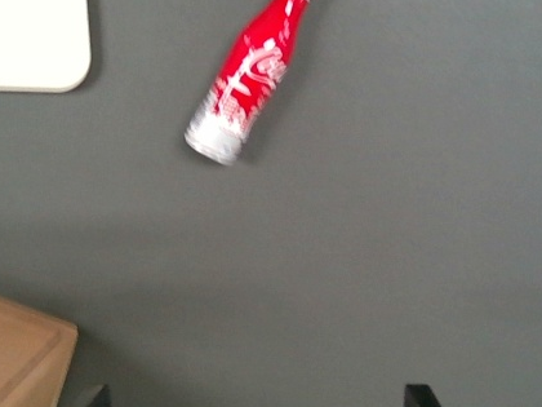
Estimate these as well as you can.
What's the z-distance of the bottle from the camera? (Unit: centimetres) Digits only. 44.9
How far back from the lens is the surface at (12,344)? (Unit: centimetres) Digits only. 48.7
